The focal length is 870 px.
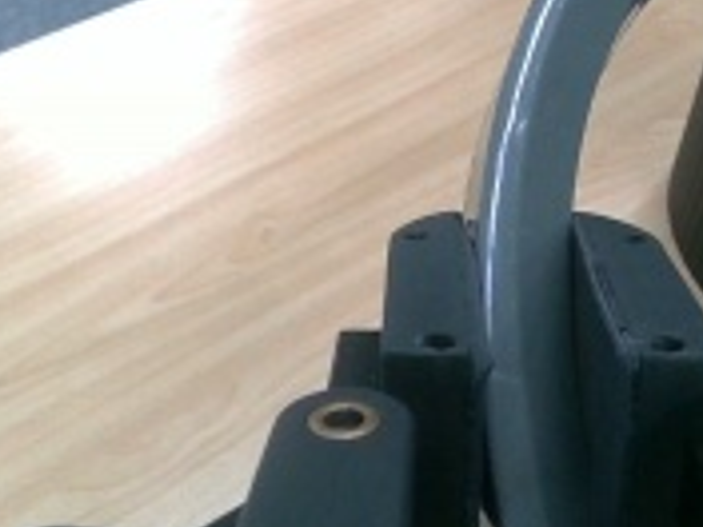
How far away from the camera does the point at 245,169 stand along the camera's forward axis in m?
0.46

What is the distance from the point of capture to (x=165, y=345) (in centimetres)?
39.6

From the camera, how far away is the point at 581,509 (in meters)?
0.08

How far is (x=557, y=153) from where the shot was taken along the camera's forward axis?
10.2 centimetres

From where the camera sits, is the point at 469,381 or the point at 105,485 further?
the point at 105,485

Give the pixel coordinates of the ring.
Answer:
(525, 193)

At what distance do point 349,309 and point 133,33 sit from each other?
23.6 centimetres

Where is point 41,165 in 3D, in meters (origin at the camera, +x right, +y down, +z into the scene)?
(-0.157, -0.051, 0.463)

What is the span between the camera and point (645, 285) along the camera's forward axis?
85 mm

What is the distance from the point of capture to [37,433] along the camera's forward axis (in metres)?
0.37

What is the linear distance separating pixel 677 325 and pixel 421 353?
0.02m

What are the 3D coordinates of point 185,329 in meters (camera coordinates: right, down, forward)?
(-0.073, 0.030, 0.400)

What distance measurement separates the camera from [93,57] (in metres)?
0.51

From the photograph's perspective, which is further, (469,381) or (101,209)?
(101,209)

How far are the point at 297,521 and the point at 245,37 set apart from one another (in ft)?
1.61

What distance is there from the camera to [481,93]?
1.618ft

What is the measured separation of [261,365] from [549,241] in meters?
0.30

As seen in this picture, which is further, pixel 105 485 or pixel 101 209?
pixel 101 209
